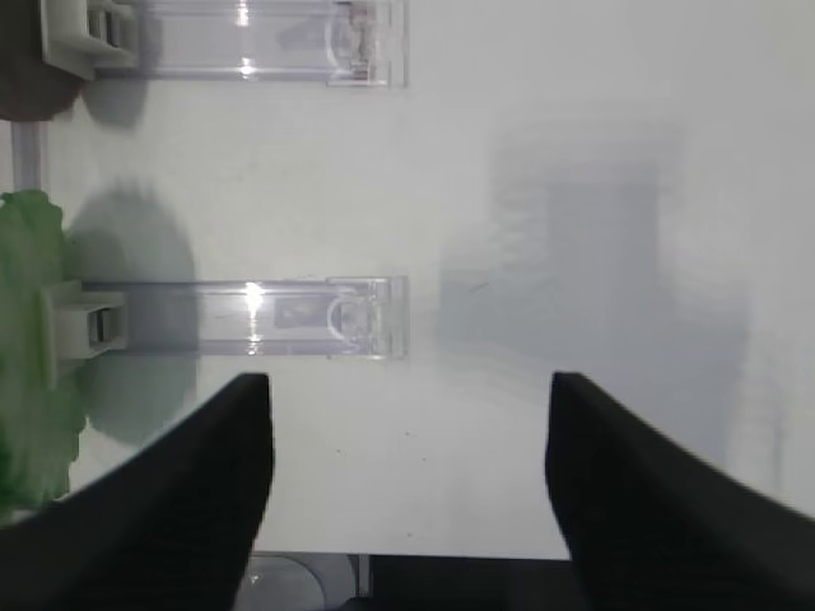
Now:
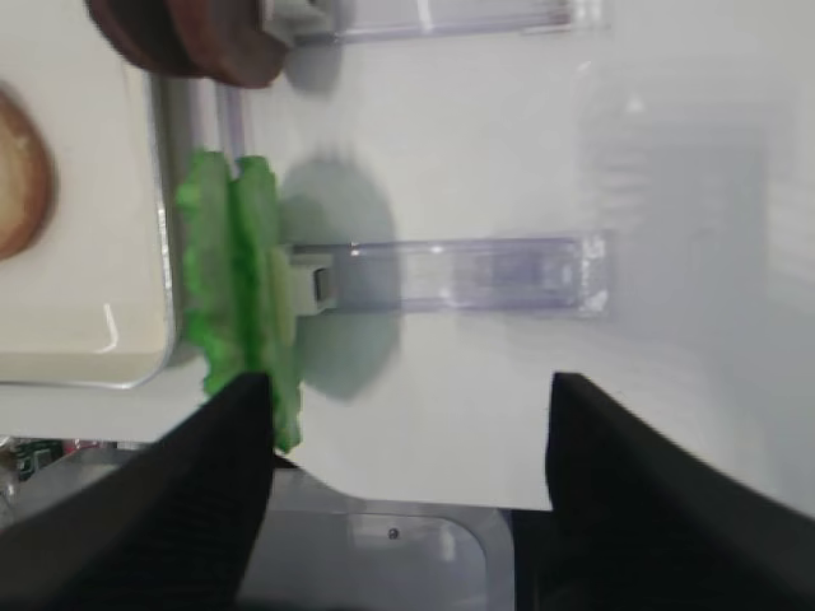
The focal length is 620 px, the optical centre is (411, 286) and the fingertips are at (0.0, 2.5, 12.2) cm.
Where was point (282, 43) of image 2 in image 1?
[74, 76]
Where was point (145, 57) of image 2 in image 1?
out of view
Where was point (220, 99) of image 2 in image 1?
[15, 127]
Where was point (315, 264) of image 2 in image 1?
[98, 303]
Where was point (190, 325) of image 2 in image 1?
out of view
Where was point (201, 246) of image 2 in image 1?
out of view
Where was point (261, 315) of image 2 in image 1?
[12, 360]
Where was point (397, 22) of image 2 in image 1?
[205, 63]
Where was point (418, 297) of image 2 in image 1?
[216, 338]
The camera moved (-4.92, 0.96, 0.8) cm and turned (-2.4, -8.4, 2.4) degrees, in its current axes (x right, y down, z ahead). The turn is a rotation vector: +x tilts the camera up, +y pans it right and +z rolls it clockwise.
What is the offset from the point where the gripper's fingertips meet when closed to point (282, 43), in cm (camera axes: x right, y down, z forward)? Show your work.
Match in image 1: (74, 76)
Lens distortion: small
Without the rotation = (74, 76) rotated by (2.4, 8.4, -2.4) degrees = (172, 73)
Disparity in x = 172 - 282 = -110 px
Pixels from centre = 172 - 411 = -239 px
Depth = (focal length · move right - pixels from centre · move ahead) / disparity = (620 · (-4.92) - (-239) · 0.8) / (-110) = (-3050.4 - (-191.2)) / (-110) = -2859.2 / (-110) = 26.0 cm
Right of the camera = (x - centre x) · depth / focal length = (282 - 411) · 26.0 / 620 = -5.4 cm
Down from the camera = (y - centre y) · depth / focal length = (43 - 286) · 26.0 / 620 = -10.2 cm
From the fingertips = (right, down, depth) - fingertips = (-5.4, -10.2, 26.0) - (0.0, 2.5, 12.2) = (-5.4, -12.7, 13.8) cm
Between the fingers? no
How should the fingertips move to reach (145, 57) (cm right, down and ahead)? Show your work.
Match in image 1: out of view, so can't triangulate
Depth ≈ 22.3 cm
Right of the camera ≈ -9.4 cm
Down from the camera ≈ -8.1 cm
From the fingertips = (right, down, depth) - fingertips = (-9.4, -8.1, 22.3) - (0.0, 2.5, 12.2) = (-9.4, -10.6, 10.1) cm
Between the fingers? no
